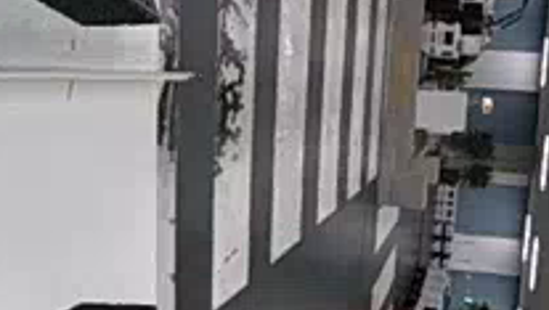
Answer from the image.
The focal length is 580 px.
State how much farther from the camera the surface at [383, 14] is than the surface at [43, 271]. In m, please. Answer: 5.44
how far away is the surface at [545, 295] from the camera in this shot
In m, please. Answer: 9.71
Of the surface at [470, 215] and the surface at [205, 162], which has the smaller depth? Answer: surface at [205, 162]
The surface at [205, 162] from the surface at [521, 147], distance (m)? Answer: 12.63
